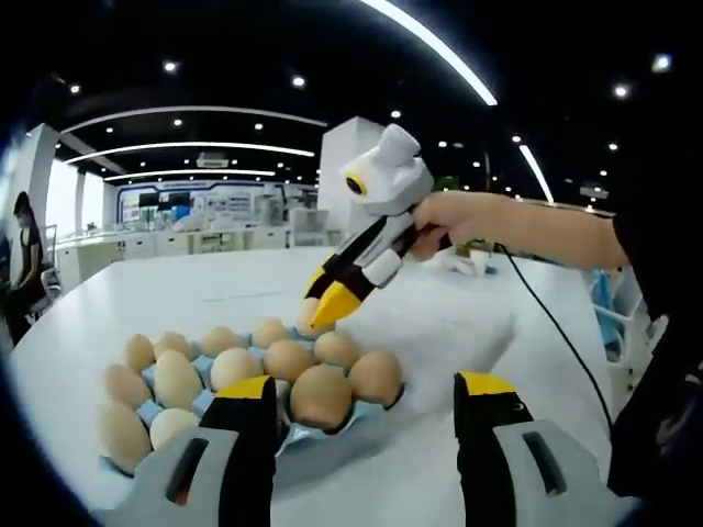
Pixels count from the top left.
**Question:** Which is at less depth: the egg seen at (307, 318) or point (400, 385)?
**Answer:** point (400, 385)

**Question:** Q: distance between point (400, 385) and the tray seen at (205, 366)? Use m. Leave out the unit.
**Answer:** 0.154

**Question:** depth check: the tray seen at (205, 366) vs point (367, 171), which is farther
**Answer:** point (367, 171)

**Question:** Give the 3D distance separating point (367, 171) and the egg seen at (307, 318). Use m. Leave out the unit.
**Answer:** 0.152

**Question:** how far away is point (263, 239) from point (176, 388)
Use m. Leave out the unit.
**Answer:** 2.762

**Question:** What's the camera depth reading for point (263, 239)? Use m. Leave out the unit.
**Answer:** 2.625

